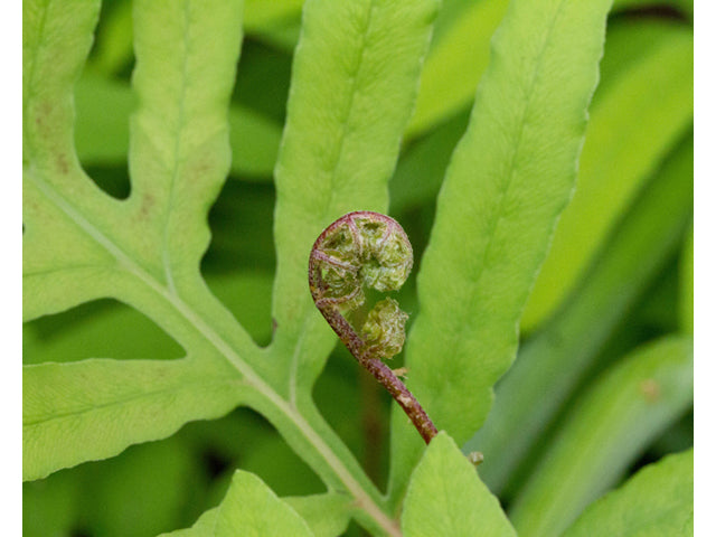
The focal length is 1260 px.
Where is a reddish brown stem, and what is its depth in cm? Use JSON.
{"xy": [351, 335], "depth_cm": 21.7}
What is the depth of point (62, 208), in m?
0.262
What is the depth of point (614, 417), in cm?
31.0
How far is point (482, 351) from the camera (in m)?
0.250
